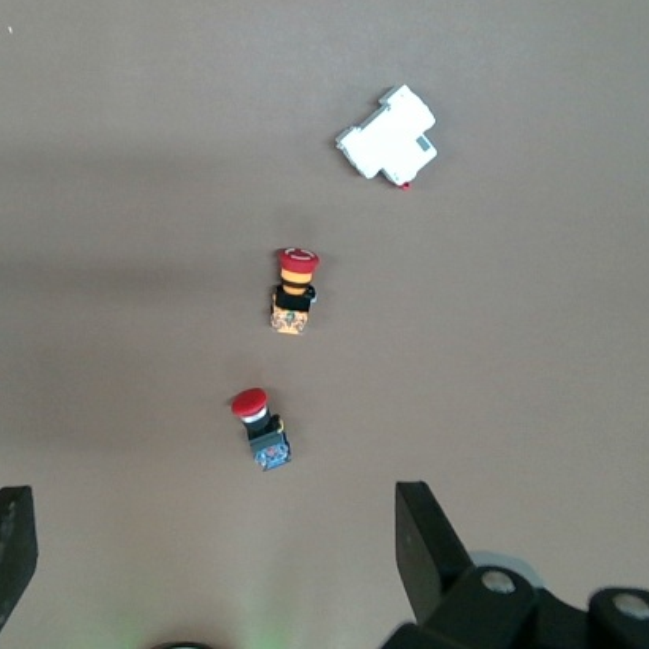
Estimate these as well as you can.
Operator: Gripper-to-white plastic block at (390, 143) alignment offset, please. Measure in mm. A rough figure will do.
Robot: Move 131 mm right and 127 mm up.
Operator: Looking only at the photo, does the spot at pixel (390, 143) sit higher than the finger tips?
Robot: Yes.
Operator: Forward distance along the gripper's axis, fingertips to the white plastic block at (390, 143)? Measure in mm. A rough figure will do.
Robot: Still 381 mm.
